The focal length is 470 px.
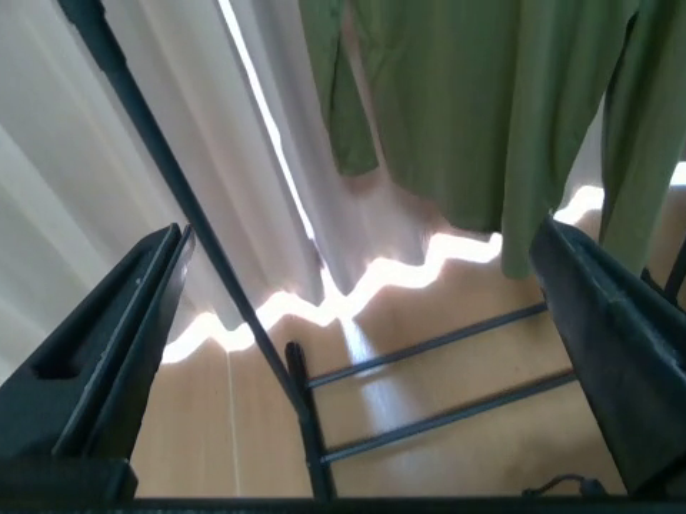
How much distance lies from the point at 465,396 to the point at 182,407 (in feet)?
1.954

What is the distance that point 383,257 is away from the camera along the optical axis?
1100mm

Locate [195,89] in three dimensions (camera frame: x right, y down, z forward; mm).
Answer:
(-239, -272, 741)

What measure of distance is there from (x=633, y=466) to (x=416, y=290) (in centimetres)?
94.5

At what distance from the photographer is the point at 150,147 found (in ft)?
1.523

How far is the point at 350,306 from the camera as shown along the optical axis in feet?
3.514

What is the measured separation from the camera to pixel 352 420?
2.938 ft

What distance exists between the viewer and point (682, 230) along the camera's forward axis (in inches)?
39.15

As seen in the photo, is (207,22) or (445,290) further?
(445,290)

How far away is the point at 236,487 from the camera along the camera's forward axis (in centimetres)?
86.4

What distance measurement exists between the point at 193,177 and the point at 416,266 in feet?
1.757

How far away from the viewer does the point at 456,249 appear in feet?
3.596

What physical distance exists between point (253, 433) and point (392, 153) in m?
0.608

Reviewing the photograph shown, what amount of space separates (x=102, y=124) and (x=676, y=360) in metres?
0.817

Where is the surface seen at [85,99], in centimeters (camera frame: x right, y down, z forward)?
(-40.1, -24.6, 70.5)

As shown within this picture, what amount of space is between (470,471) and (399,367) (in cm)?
23.3

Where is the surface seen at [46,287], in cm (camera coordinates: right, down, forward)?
(-61.5, 6.4, 93.7)

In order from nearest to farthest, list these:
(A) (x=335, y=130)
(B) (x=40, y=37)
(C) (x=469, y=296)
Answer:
(B) (x=40, y=37), (A) (x=335, y=130), (C) (x=469, y=296)

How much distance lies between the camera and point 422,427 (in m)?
0.856

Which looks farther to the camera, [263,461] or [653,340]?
[263,461]

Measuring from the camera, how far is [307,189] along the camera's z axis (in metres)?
0.908

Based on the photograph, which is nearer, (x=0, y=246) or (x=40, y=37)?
(x=40, y=37)

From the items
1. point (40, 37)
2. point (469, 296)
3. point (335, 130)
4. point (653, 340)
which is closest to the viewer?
point (653, 340)
